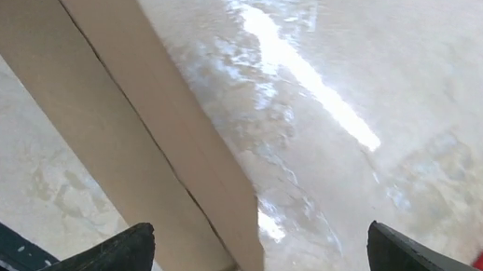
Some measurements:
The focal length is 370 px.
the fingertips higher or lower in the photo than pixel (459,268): higher
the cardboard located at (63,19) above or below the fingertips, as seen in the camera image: above
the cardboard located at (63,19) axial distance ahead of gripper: 7.1 centimeters
